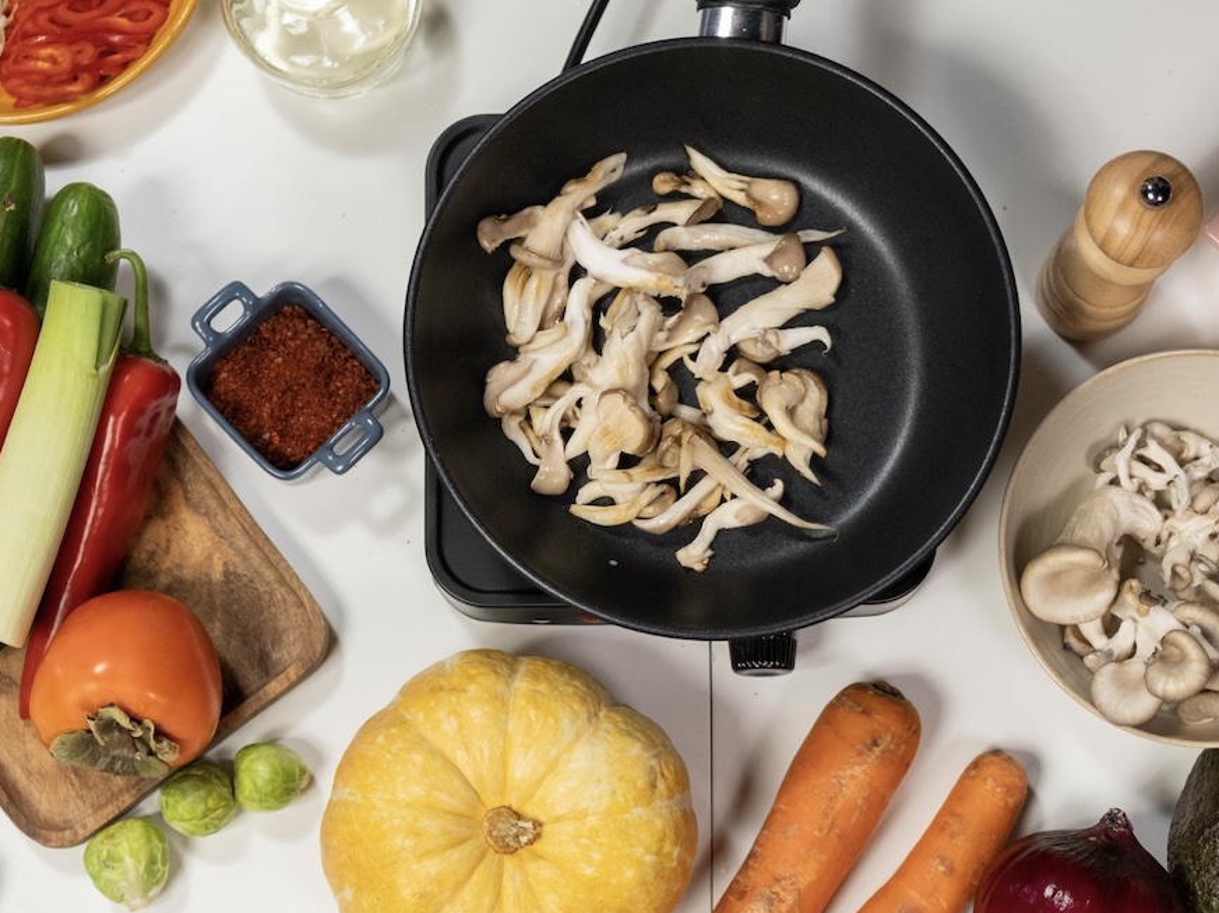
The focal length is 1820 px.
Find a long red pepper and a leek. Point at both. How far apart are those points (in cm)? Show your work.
Long red pepper: at (108, 483), depth ≈ 81.9 cm
Leek: at (39, 462), depth ≈ 80.5 cm
Gap across the image ≈ 2.8 cm
Depth gap = 81.9 - 80.5 = 1.4 cm
Straight-line distance = √(gap across the image² + depth gap²) = √(2.8² + 1.4²) = 3.1 cm
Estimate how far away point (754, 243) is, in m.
0.835
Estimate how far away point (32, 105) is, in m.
0.859
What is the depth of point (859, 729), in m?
0.828
